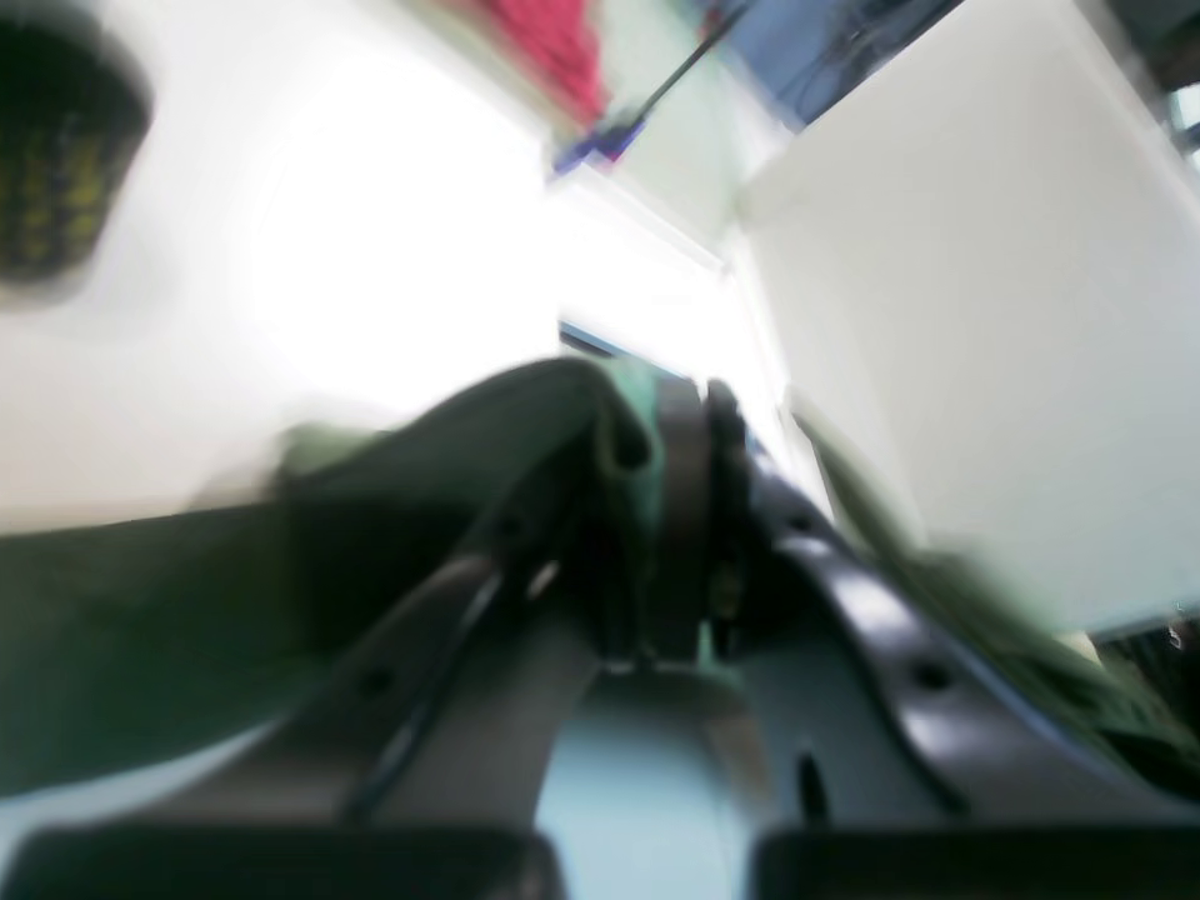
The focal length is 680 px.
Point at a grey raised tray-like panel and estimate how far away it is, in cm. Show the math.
Location: (1039, 311)
Endpoints: (872, 77), (1195, 612)
Size in the image = sqrt((1195 - 872)**2 + (612 - 77)**2) = 625 px
Physical size ~ 71.6 cm
Distance = focal length * physical size / size in the image = 680 * 71.6 / 625 = 77.9 cm
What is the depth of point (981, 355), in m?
0.75
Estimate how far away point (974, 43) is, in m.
0.80
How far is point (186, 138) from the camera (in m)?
0.40
